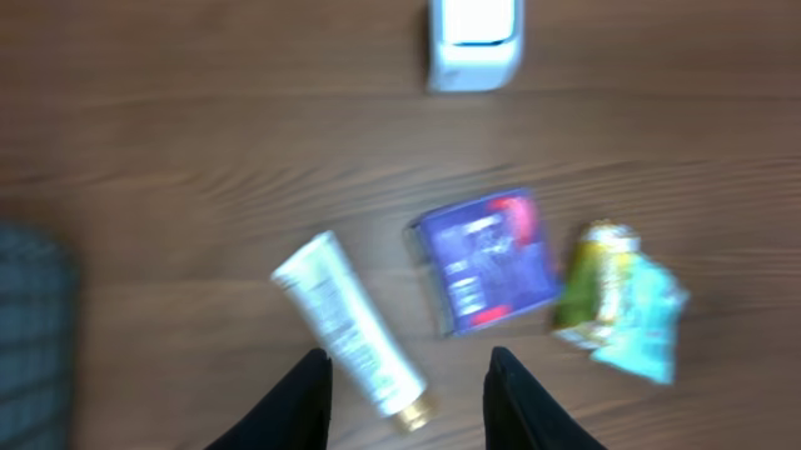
In this image, is the purple pack narrower than 10 centimeters?
no
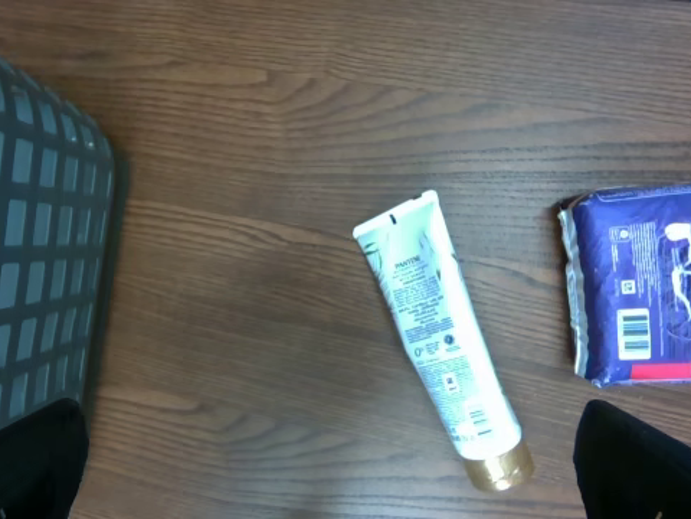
In this image, is the white tube narrower than 2 centimeters?
no
